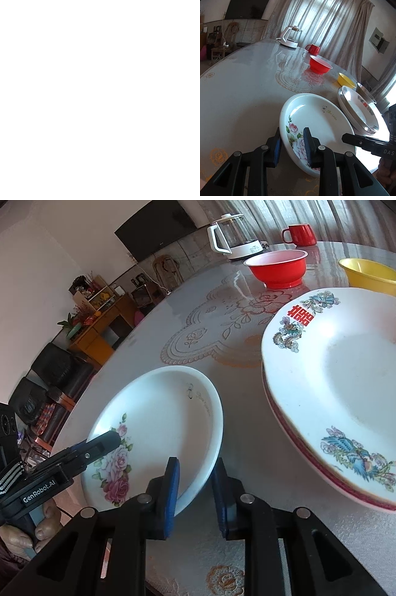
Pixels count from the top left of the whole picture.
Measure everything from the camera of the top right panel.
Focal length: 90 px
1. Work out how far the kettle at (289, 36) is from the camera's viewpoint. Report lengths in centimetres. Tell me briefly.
About 56 centimetres from the camera.
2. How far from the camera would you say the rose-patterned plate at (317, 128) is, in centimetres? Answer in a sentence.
I'd estimate 16 centimetres.
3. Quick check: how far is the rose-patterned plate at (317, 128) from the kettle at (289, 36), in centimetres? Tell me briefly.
Looks like 64 centimetres.
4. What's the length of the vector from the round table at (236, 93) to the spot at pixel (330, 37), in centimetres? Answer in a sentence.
That's roughly 201 centimetres.
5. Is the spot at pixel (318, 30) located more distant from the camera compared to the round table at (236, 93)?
yes
